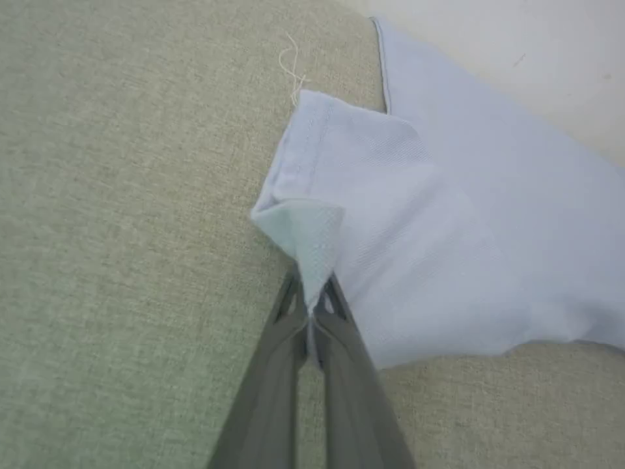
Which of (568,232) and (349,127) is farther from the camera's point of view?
(568,232)

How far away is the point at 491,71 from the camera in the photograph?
46.5cm

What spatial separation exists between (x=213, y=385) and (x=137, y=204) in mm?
79

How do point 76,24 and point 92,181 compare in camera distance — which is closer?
point 92,181

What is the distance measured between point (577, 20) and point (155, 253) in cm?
55.4

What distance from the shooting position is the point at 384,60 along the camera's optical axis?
251 mm

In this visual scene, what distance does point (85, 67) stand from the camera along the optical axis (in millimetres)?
158

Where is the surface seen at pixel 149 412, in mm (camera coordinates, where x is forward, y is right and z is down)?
(113, -56, 61)

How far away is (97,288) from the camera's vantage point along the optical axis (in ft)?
0.395

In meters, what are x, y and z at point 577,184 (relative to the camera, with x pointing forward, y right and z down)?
(0.260, 0.223, -0.042)

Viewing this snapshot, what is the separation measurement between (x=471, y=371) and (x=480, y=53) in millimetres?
465

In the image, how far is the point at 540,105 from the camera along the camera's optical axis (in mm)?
497

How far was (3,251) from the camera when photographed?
0.379 ft

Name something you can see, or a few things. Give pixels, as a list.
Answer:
- loose white thread [291, 64]

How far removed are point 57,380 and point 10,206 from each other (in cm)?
6.8

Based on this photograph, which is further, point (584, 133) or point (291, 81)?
point (584, 133)

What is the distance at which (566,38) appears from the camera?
1.330ft

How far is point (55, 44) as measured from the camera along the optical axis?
0.159m
